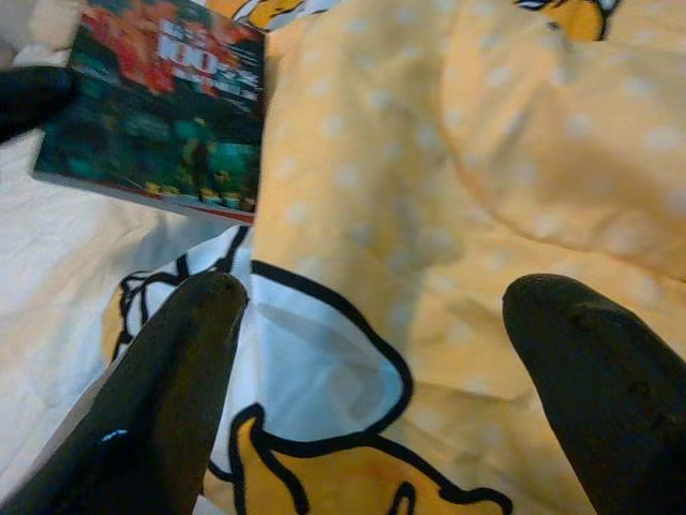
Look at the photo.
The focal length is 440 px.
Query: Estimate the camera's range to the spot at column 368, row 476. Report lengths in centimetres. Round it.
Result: Around 19cm
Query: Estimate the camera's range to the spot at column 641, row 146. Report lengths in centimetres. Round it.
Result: Around 17cm
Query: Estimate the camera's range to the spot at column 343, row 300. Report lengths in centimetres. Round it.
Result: Around 19cm
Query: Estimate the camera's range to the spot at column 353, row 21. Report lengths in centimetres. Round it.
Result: Around 25cm
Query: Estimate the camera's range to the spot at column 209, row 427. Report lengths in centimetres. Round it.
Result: Around 8cm
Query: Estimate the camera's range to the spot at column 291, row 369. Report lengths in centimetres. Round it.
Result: Around 18cm
